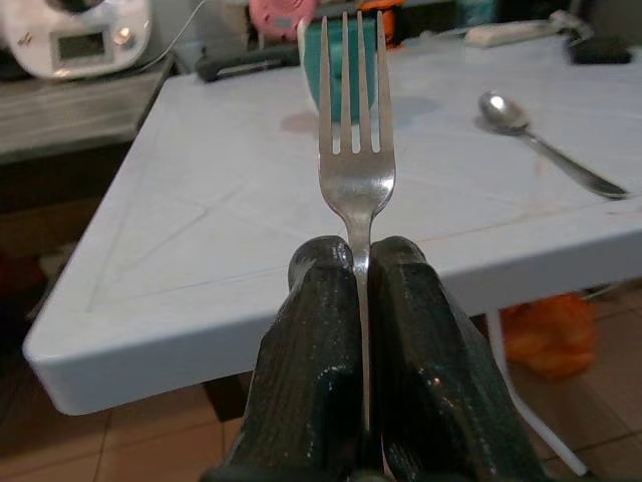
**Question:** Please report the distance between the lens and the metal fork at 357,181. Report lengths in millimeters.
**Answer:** about 117mm

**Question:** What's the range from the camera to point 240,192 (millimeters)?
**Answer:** about 333mm

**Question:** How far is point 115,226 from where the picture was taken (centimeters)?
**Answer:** about 31.1cm

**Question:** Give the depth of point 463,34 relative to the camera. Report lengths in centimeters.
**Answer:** about 84.6cm

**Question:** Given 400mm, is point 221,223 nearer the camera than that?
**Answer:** yes

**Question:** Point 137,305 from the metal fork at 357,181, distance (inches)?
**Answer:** about 6.5in

